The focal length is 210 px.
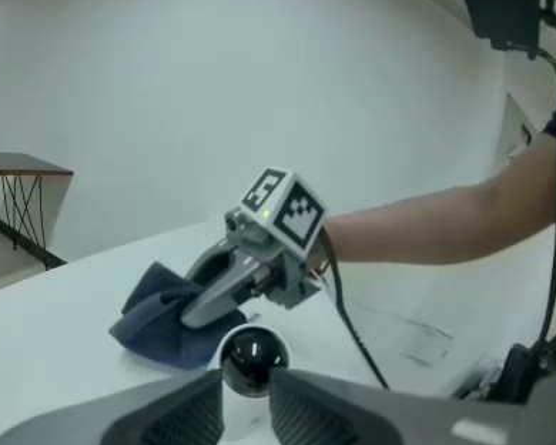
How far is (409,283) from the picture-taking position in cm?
97.0

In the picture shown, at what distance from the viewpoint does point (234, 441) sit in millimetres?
141

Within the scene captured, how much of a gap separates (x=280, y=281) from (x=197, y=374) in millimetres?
152

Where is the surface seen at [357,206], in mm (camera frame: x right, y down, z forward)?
(389, -86, 1074)

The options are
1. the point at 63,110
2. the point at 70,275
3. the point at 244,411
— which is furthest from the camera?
the point at 63,110

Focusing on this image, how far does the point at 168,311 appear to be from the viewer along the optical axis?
174mm

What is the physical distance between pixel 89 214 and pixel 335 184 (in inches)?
54.47

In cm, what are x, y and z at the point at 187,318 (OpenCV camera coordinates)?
(-8.6, 9.2, 18.0)

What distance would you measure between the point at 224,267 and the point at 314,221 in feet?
0.385

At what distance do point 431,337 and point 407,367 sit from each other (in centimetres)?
21.2

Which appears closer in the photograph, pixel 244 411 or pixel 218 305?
pixel 244 411

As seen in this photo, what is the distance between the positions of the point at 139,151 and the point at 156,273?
1.099m

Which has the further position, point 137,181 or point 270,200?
point 137,181

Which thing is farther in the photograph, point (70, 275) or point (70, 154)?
point (70, 154)

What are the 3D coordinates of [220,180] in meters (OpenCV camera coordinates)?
(-0.275, -0.212, 1.033)

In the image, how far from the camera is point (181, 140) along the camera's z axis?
998 millimetres

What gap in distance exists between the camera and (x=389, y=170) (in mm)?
1055

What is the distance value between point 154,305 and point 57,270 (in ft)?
0.836

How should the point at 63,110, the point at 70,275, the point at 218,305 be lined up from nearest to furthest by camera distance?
1. the point at 218,305
2. the point at 70,275
3. the point at 63,110

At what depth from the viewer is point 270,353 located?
152 mm

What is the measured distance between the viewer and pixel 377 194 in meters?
1.069

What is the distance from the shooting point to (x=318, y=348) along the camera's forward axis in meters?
0.387

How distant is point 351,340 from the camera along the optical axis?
480 mm
